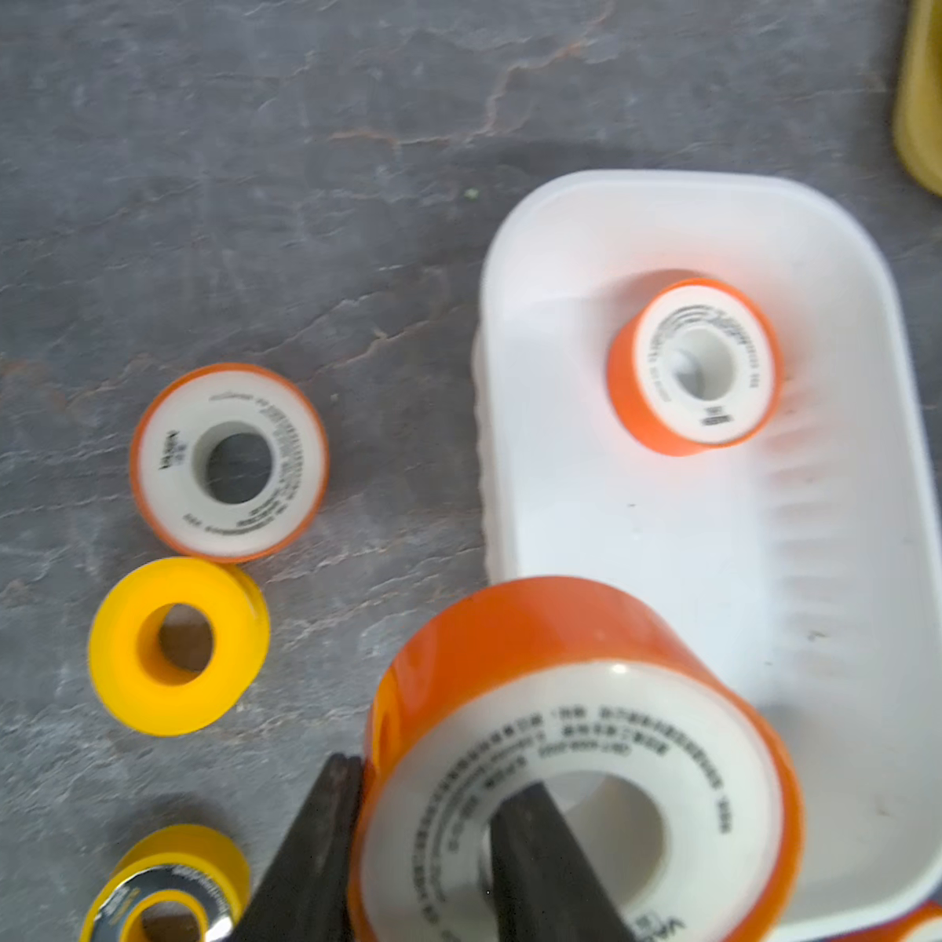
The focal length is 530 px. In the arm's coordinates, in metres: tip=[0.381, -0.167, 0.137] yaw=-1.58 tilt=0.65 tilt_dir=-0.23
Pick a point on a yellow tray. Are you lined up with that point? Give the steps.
Yellow tray: at (940, 145)
Going straight down, the gripper lands at: (425, 775)
Error right in the image ≈ 0.300 m
Error up in the image ≈ 0.245 m
Image right, in the arm's axes = (cos(yaw), sin(yaw)) = (cos(-1.58), sin(-1.58)) = (-0.009, -1.000)
Image up, in the arm's axes = (-sin(yaw), cos(yaw)) = (1.000, -0.009)
Move = error right × image right + error up × image up = 0.300 × (-0.009, -1.000) + 0.245 × (1.000, -0.009) = (0.242, -0.302) m
Goal = tip + move = (0.381, -0.167) + (0.242, -0.302) = (0.623, -0.469) m
Length of the move = √(0.242² + (-0.302)²) = 0.387 m
Lined up (within 0.02 m)? 0.387 ≥ 0.02, so no
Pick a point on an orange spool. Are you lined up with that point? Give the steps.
Orange spool: at (693, 358)
Going straight down, the gripper lands at: (425, 775)
Error right in the image ≈ 0.137 m
Error up in the image ≈ 0.120 m
Image right, in the arm's axes = (cos(yaw), sin(yaw)) = (cos(-1.58), sin(-1.58)) = (-0.009, -1.000)
Image up, in the arm's axes = (-sin(yaw), cos(yaw)) = (1.000, -0.009)
Move = error right × image right + error up × image up = 0.137 × (-0.009, -1.000) + 0.120 × (1.000, -0.009) = (0.119, -0.138) m
Goal = tip + move = (0.381, -0.167) + (0.119, -0.138) = (0.500, -0.305) m
Length of the move = √(0.119² + (-0.138)²) = 0.182 m
Lined up (within 0.02 m)? 0.182 ≥ 0.02, so no
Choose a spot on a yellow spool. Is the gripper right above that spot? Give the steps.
Yellow spool: at (159, 698)
Going straight down, the gripper lands at: (425, 775)
Error right in the image ≈ -0.077 m
Error up in the image ≈ -0.008 m (measured in the arm's xy plane; from this camera angle, the point appears above the landing spot)
Image right, in the arm's axes = (cos(yaw), sin(yaw)) = (cos(-1.58), sin(-1.58)) = (-0.009, -1.000)
Image up, in the arm's axes = (-sin(yaw), cos(yaw)) = (1.000, -0.009)
Move = error right × image right + error up × image up = -0.077 × (-0.009, -1.000) + (-0.008) × (1.000, -0.009) = (-0.007, 0.077) m
Goal = tip + move = (0.381, -0.167) + (-0.007, 0.077) = (0.374, -0.090) m
Length of the move = √((-0.007)² + 0.077²) = 0.077 m
Lined up (within 0.02 m)? 0.077 ≥ 0.02, so no
